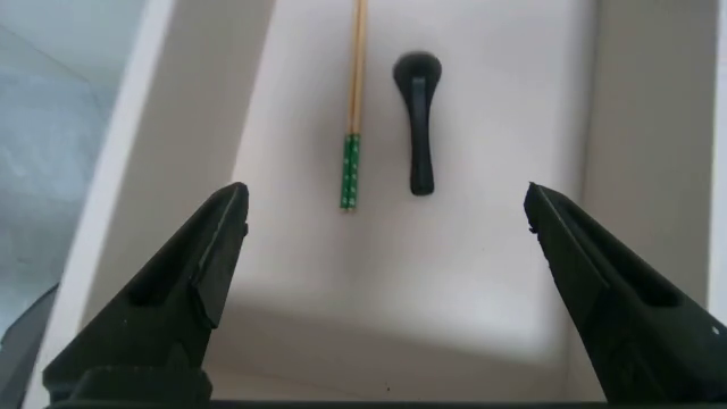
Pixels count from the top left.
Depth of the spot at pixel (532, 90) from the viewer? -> It's about 35.8 cm away.
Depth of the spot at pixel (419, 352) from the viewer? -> It's about 33.2 cm away.
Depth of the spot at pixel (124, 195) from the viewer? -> It's about 23.5 cm away.
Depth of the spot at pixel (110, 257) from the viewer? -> It's about 23.0 cm away.
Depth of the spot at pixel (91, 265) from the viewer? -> It's about 21.9 cm away.
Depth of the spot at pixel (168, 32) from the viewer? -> It's about 25.1 cm away.
